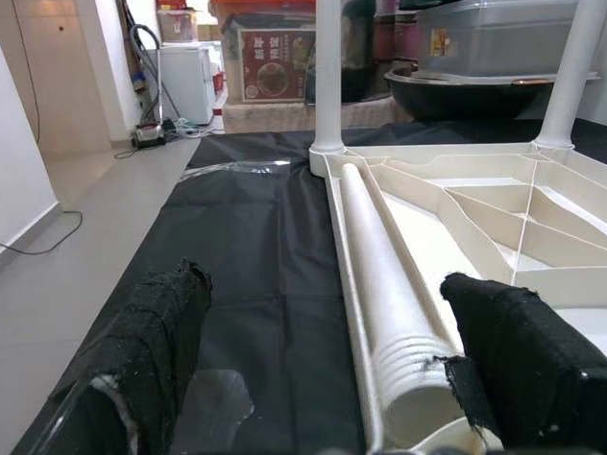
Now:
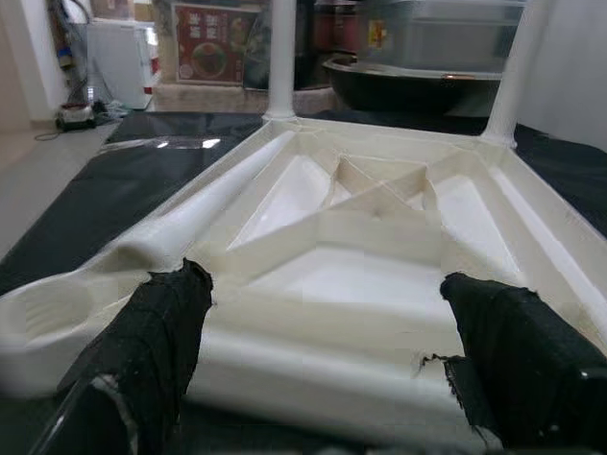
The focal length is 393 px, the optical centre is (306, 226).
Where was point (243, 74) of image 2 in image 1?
[305, 90]
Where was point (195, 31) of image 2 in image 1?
[259, 53]
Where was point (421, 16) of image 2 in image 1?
[487, 23]
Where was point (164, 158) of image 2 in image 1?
[241, 183]
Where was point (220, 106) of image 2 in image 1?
[283, 122]
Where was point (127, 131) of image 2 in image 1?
[203, 156]
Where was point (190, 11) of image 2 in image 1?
[255, 36]
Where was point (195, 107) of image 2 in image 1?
[260, 125]
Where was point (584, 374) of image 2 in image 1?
on the gripper
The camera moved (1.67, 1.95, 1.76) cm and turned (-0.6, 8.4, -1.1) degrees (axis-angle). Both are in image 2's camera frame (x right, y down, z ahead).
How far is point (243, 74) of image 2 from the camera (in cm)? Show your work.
In image 1: (305, 90)
Lens distortion: small
Corrected for the turn = (305, 90) rotated by (0.6, -8.4, 1.1) degrees = (250, 83)
Parallax in y = 83 - 74 = 9 px, too small to triangulate
Estimated depth ≈ 107.1 cm
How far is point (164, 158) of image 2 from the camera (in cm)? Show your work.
In image 1: (241, 183)
Lens distortion: small
Corrected for the turn = (241, 183) rotated by (0.6, -8.4, 1.1) degrees = (181, 175)
Parallax in x = 181 - 164 = 17 px
Pixels from centre = 181 - 306 = -125 px
Depth = (focal length · move right - pixels from centre · move ahead) / parallax = (393 · 1.67 - (-125) · 1.76) / 17 = (656.31 - (-220)) / 17 = 876.31 / 17 = 51.5 cm
